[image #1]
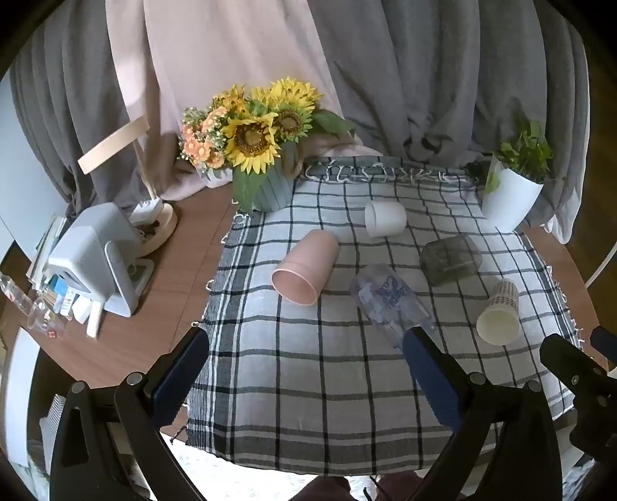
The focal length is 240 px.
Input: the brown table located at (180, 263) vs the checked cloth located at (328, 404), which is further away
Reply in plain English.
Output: The farther one is the brown table.
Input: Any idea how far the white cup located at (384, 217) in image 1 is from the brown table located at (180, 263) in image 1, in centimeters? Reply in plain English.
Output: That's roughly 39.9cm.
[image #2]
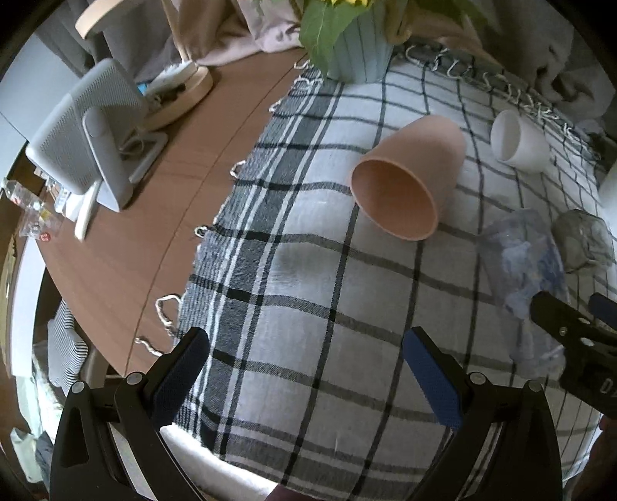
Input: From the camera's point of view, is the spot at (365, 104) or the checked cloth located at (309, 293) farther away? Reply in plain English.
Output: The spot at (365, 104) sits farther back.
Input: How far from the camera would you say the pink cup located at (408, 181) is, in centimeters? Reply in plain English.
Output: Looks like 18.2cm.
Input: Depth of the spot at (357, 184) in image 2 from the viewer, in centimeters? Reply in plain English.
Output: Roughly 17.2cm.
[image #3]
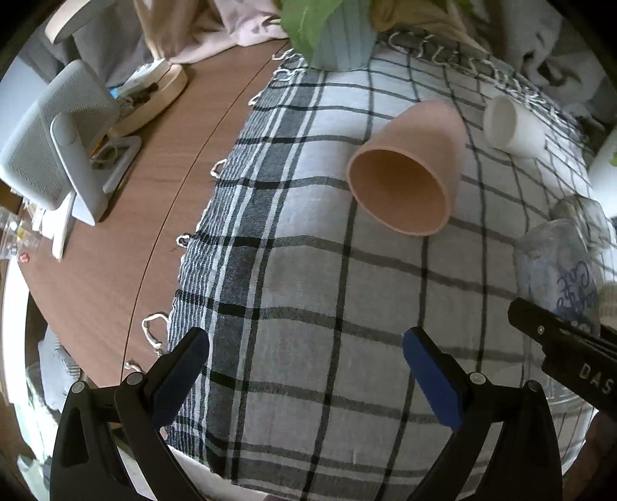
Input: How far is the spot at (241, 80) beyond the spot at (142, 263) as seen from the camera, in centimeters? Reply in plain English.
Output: Roughly 6.9cm.
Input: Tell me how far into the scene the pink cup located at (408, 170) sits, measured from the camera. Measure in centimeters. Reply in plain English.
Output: The pink cup located at (408, 170) sits about 16.9cm away.
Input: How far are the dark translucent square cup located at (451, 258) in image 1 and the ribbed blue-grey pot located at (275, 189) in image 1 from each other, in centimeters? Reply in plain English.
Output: Somewhere around 34.4cm.
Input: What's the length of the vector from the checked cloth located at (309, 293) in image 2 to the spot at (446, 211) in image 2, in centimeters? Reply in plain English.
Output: Around 14.3cm, point to point.
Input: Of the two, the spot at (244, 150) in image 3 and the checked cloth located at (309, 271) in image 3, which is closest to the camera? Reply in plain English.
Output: The checked cloth located at (309, 271) in image 3, by the look of it.
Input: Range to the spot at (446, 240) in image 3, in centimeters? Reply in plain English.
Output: Depth: 16.2cm.
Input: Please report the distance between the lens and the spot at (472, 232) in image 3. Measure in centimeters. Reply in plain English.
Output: Estimated at 16.2cm.
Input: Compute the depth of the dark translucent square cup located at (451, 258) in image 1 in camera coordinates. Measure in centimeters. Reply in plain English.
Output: Somewhere near 31.2cm.
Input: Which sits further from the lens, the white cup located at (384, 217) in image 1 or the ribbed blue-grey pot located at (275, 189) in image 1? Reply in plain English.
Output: The ribbed blue-grey pot, it's more distant.
